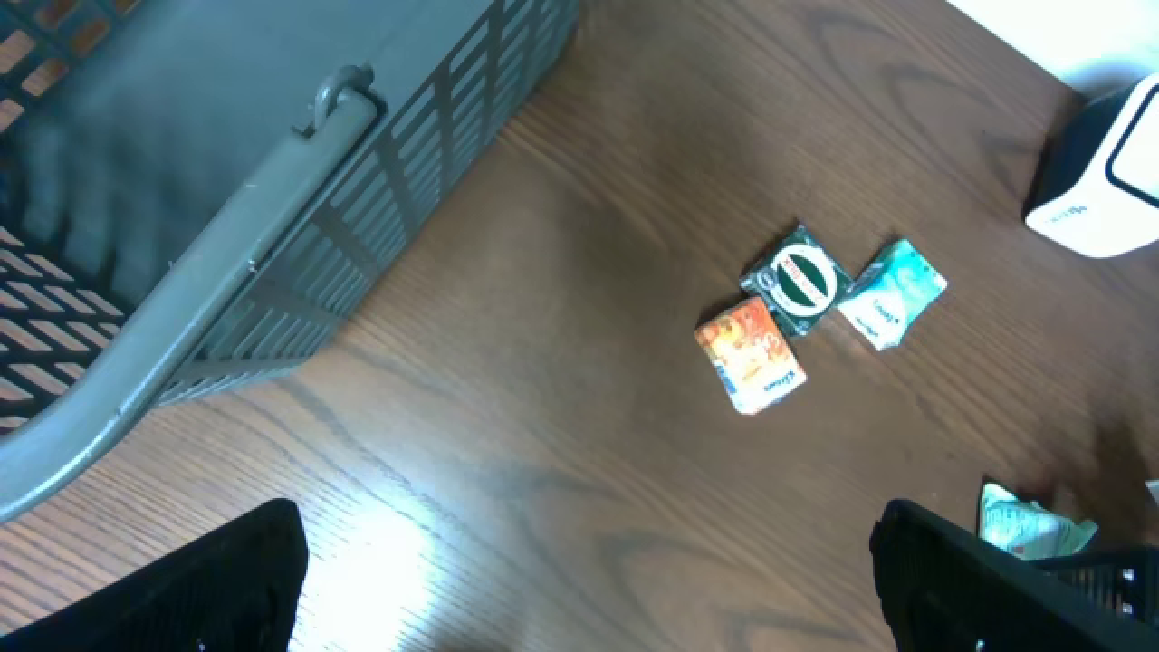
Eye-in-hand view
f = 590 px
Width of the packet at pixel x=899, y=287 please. about 2.0in
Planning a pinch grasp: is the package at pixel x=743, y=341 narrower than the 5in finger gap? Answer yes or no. yes
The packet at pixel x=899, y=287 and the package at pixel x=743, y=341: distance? about 5.3in
